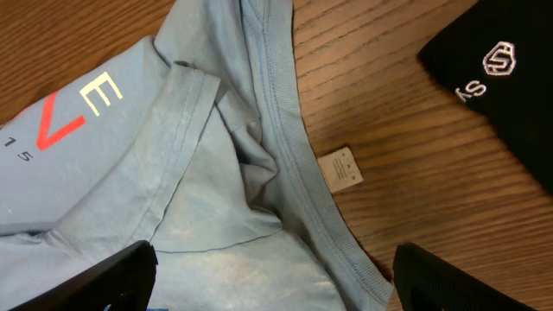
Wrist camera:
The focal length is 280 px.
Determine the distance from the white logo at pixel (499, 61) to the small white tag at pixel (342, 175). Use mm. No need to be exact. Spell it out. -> One hundred eight millimetres.
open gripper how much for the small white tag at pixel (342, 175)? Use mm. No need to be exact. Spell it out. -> Twenty-three millimetres.
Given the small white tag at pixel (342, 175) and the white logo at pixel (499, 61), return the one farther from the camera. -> The small white tag.
